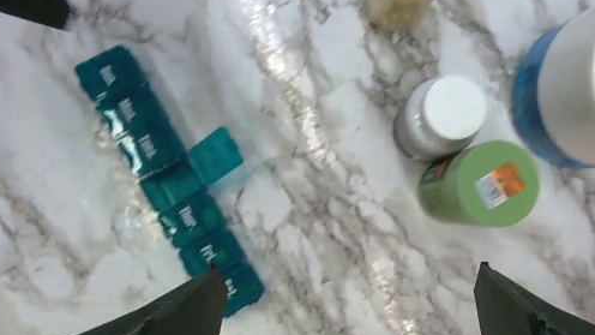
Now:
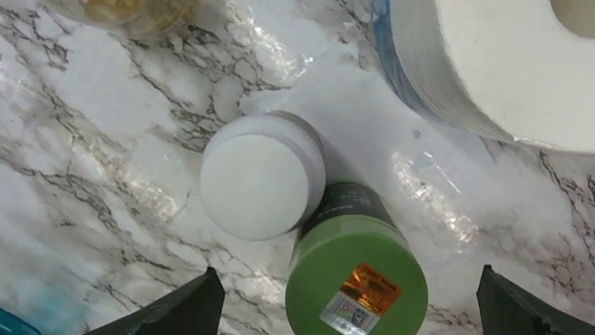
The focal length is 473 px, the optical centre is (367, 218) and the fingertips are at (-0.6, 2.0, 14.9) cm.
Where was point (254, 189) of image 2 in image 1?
[456, 107]
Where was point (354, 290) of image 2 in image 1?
[499, 176]
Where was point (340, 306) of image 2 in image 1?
[487, 182]
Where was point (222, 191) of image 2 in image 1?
[437, 101]
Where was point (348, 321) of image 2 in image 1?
[488, 193]
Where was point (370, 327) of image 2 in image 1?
[497, 203]
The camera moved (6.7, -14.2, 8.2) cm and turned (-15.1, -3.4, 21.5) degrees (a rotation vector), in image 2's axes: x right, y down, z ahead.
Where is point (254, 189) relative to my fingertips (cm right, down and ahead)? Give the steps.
Match in image 1: (456, 107)
Lens distortion: small
With the camera's turn undone = (456, 107) rotated by (15.1, 3.4, -21.5) degrees = (419, -71)
Shift in y = -71 - 189 = -260 px
Pixels from centre = -71 - 218 = -289 px
Depth = (focal length · move down - pixels from centre · move ahead) / shift = (473 · (-14.2) - (-289) · 8.2) / (-260) = (-6716.6 - (-2369.8)) / (-260) = -4346.8 / (-260) = 16.7 cm
Right of the camera = (x - centre x) · depth / focal length = (254 - 367) · 16.7 / 473 = -4.0 cm
Down from the camera = (y - centre y) · depth / focal length = (189 - 218) · 16.7 / 473 = -1.0 cm
From the fingertips = (right, down, depth) - fingertips = (-4.0, -1.0, 16.7) - (-0.6, 2.0, 14.9) = (-3.4, -3.0, 1.8) cm
Between the fingers? no
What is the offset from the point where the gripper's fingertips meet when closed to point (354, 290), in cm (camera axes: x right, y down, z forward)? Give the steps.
Match in image 1: (499, 176)
Lens distortion: small
With the camera's turn undone = (499, 176) rotated by (15.1, 3.4, -21.5) degrees = (489, -12)
Shift in y = -12 - 290 = -302 px
Pixels from centre = -12 - 218 = -230 px
Depth = (focal length · move down - pixels from centre · move ahead) / shift = (473 · (-14.2) - (-230) · 8.2) / (-302) = (-6716.6 - (-1886)) / (-302) = -4830.6 / (-302) = 16.0 cm
Right of the camera = (x - centre x) · depth / focal length = (354 - 367) · 16.0 / 473 = -0.4 cm
Down from the camera = (y - centre y) · depth / focal length = (290 - 218) · 16.0 / 473 = 2.4 cm
From the fingertips = (right, down, depth) - fingertips = (-0.4, 2.4, 16.0) - (-0.6, 2.0, 14.9) = (0.2, 0.4, 1.1) cm
Between the fingers? maybe
